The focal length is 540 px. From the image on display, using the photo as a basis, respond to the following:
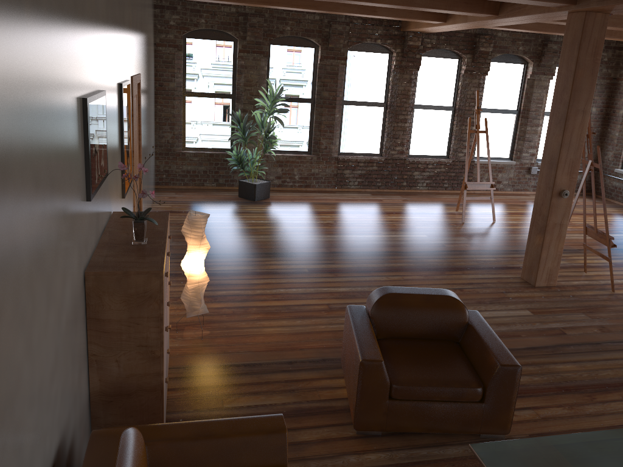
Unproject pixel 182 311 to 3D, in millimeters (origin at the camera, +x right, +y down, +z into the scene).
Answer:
(-1223, 980, 5125)

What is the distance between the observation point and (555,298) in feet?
19.9

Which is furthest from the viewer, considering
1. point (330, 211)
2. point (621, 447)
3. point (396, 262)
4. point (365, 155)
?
point (365, 155)

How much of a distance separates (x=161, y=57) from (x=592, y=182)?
6976 millimetres

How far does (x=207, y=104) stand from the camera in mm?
9821

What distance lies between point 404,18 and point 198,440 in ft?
23.2

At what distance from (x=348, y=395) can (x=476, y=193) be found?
8268mm

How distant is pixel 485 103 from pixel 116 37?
863 cm

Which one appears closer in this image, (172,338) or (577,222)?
(172,338)

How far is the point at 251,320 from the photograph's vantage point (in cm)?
504

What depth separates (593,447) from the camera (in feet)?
8.99

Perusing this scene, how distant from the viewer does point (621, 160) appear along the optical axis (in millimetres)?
11310

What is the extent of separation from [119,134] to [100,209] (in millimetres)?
1173

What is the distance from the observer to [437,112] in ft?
35.6

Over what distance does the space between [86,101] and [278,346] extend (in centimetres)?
268

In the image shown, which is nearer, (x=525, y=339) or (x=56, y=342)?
(x=56, y=342)

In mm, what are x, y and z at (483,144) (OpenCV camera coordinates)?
(3592, -1342, 11263)

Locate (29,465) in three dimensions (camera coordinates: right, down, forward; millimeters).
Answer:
(-969, 884, 1853)

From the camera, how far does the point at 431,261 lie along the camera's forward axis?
6972 millimetres

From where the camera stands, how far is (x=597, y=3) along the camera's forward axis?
207 inches

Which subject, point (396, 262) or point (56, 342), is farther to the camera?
point (396, 262)

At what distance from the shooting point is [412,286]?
6.13 m

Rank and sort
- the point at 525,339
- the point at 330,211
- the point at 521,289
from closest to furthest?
the point at 525,339 → the point at 521,289 → the point at 330,211
